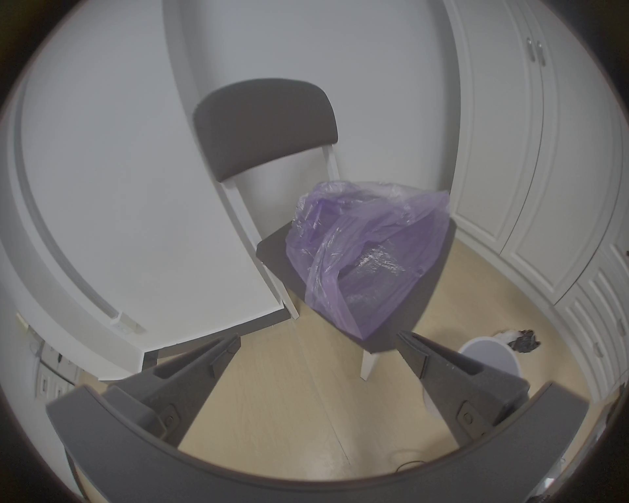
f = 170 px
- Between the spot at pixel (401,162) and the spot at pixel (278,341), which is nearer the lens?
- the spot at pixel (278,341)
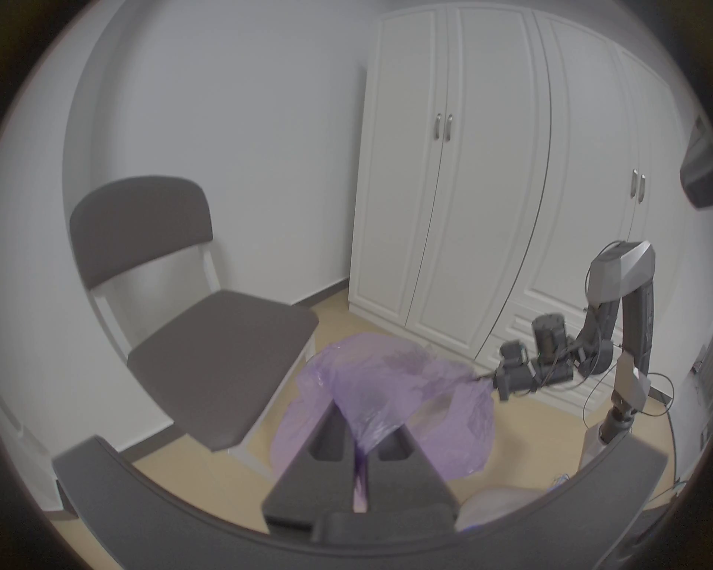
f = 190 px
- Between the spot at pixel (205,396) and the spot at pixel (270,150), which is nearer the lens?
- the spot at pixel (205,396)
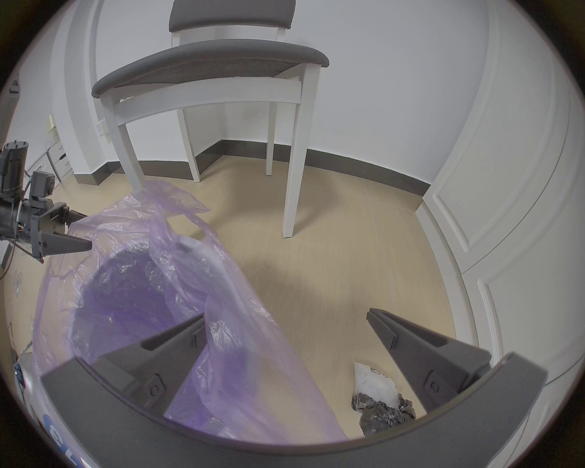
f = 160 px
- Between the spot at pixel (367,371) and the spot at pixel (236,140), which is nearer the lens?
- the spot at pixel (367,371)
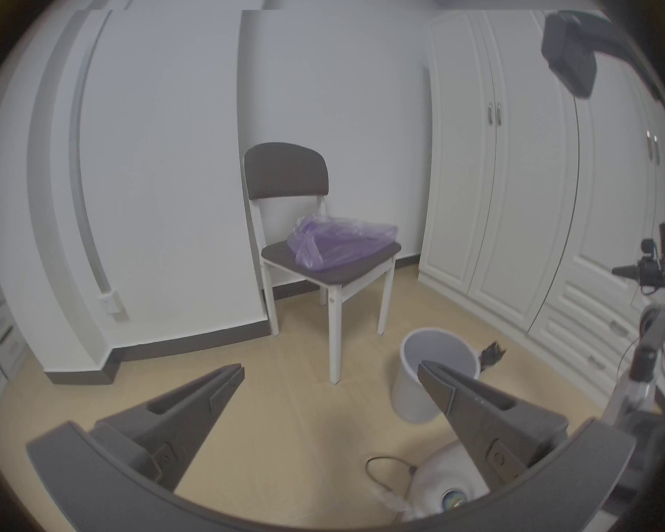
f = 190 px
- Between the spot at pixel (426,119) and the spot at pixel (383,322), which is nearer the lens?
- the spot at pixel (383,322)
